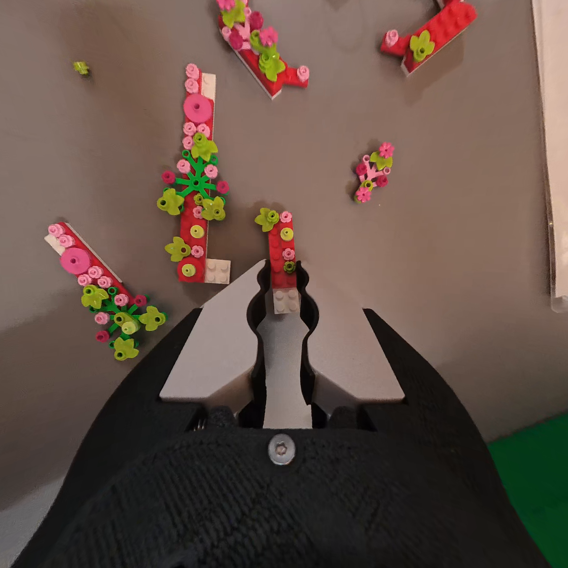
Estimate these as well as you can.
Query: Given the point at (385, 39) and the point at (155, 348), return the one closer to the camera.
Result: The point at (155, 348)
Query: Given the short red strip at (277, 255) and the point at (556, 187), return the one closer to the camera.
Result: The short red strip at (277, 255)
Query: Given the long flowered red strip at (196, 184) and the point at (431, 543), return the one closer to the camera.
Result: The point at (431, 543)
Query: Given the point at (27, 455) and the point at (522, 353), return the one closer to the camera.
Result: The point at (27, 455)
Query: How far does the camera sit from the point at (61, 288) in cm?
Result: About 15.5 centimeters
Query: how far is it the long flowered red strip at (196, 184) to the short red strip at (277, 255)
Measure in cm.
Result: About 6.6 centimeters
